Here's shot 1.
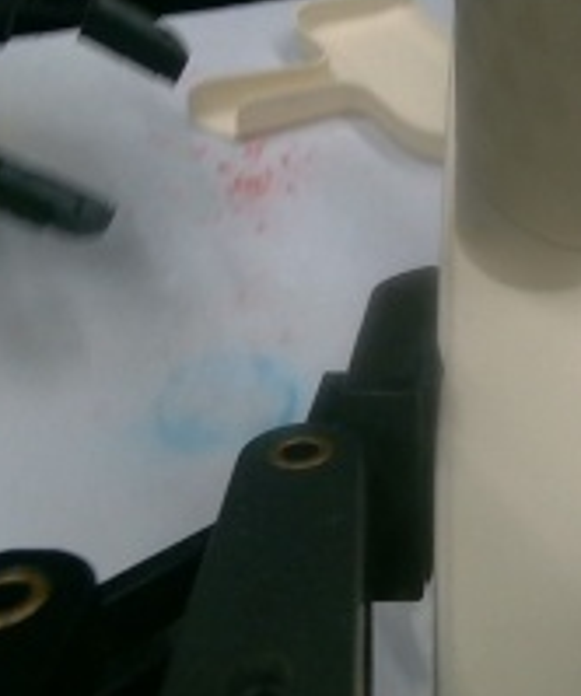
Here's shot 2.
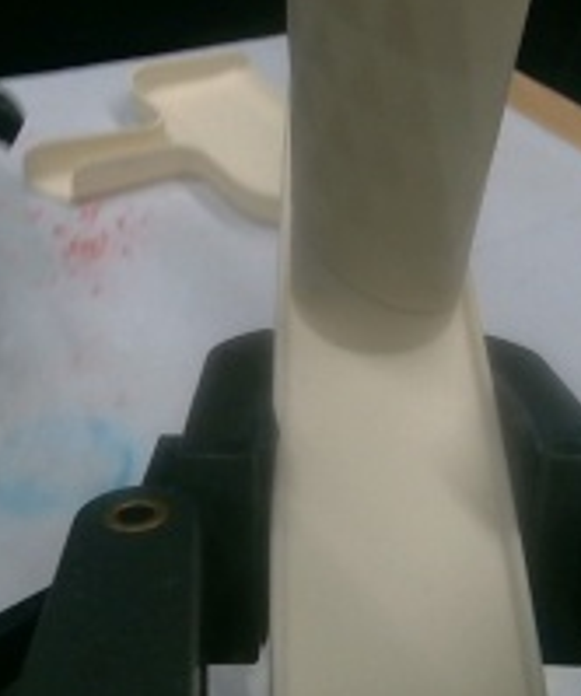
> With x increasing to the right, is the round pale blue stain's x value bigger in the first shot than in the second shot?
Yes
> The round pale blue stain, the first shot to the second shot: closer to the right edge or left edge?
Left edge
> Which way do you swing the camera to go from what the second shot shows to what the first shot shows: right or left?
Left
